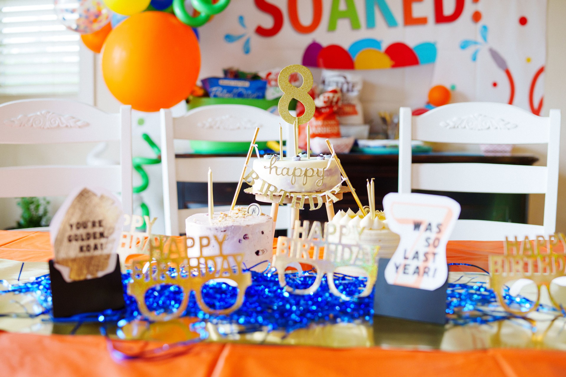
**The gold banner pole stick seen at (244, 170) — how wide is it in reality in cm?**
0.5

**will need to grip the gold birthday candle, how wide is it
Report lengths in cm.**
5.0

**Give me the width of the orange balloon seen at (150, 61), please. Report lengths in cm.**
29.1

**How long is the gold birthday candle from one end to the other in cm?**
14.1

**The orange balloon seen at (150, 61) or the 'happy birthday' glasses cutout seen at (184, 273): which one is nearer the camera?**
'happy birthday' glasses cutout

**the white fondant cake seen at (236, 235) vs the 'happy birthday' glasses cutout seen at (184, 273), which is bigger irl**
'happy birthday' glasses cutout

